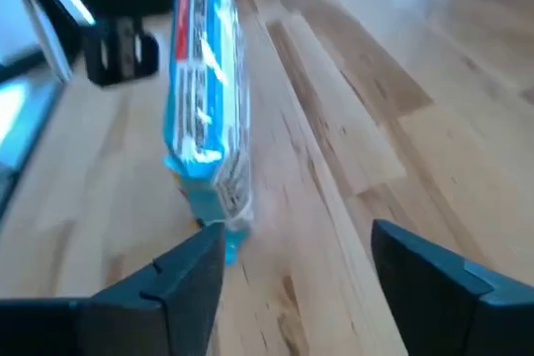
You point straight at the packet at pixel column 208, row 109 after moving 39 mm left and 34 mm up.
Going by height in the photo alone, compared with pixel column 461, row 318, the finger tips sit higher.
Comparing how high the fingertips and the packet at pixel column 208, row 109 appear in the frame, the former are lower.
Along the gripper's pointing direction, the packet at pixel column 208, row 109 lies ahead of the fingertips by 51 mm.
